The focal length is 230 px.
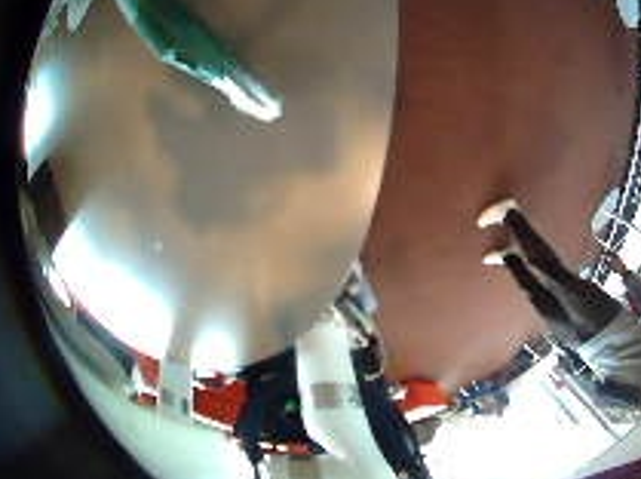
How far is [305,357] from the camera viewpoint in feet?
1.371

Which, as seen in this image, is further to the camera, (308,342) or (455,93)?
(455,93)

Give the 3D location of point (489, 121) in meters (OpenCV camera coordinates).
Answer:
(0.797, -0.562, 0.811)

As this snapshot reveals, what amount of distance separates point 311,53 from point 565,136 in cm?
175.8

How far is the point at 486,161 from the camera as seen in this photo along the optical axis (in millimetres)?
954

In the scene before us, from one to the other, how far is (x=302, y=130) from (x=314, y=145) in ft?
0.051

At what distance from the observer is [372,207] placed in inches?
8.42

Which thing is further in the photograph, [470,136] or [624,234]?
[624,234]

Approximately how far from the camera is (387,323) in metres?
1.818

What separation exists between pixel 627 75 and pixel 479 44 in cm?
175.5

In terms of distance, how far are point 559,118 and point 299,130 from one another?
163.3 centimetres

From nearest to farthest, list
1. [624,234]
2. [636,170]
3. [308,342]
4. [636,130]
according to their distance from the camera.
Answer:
[308,342] < [636,130] < [636,170] < [624,234]

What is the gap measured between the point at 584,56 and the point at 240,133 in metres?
1.868

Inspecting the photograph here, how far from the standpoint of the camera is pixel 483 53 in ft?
1.991

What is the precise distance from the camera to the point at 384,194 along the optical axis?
42.89 inches

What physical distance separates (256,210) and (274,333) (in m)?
0.200

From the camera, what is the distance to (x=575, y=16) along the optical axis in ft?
0.966

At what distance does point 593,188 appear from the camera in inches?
41.80

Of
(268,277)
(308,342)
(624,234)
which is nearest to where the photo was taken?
(268,277)

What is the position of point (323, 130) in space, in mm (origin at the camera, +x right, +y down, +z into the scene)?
(-2, -81, 169)

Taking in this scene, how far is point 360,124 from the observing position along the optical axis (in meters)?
0.164

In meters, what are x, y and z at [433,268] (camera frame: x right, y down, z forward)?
(0.723, 0.227, 1.450)

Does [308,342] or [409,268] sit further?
[409,268]
